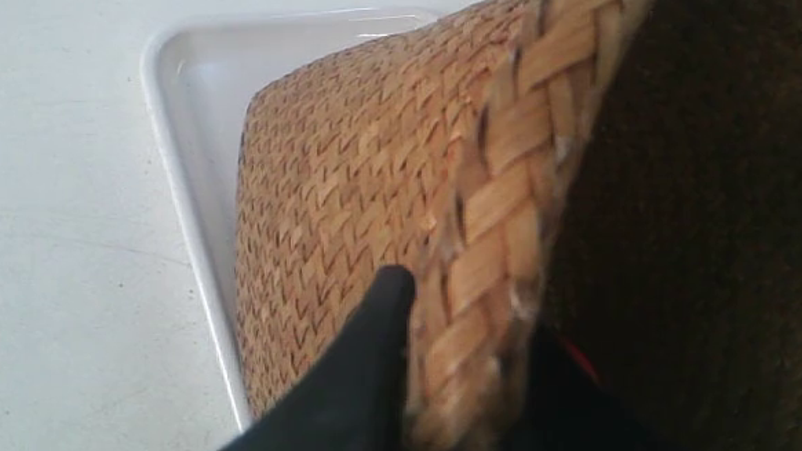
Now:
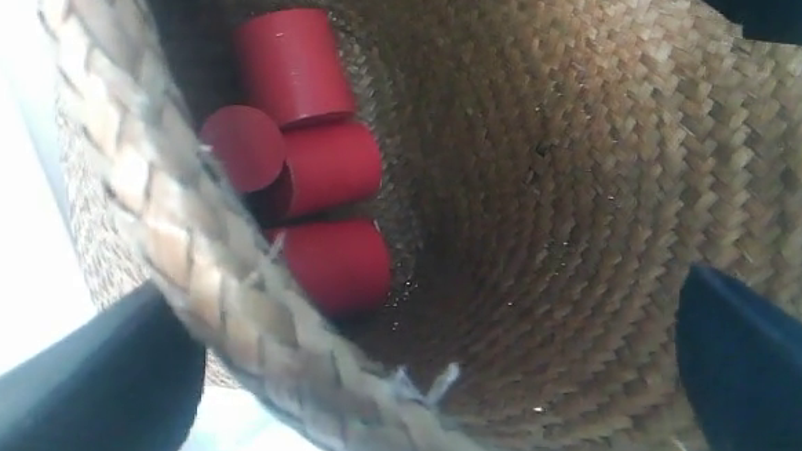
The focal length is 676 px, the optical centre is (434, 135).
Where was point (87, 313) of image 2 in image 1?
[214, 394]
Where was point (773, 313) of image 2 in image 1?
on the gripper
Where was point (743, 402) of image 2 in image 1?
on the gripper
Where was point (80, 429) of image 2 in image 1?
on the gripper
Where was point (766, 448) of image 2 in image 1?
on the gripper
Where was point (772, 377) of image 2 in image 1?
on the gripper
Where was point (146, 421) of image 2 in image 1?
on the gripper
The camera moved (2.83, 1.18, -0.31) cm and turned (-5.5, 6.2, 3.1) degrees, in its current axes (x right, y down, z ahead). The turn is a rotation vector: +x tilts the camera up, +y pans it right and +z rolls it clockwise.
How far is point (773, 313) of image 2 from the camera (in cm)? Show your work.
Same point in image 1: it moves with the camera, so can't triangulate
Depth by eye ≈ 9.8 cm
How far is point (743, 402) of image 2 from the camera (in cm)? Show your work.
Same point in image 1: it moves with the camera, so can't triangulate
Depth by eye ≈ 9.8 cm
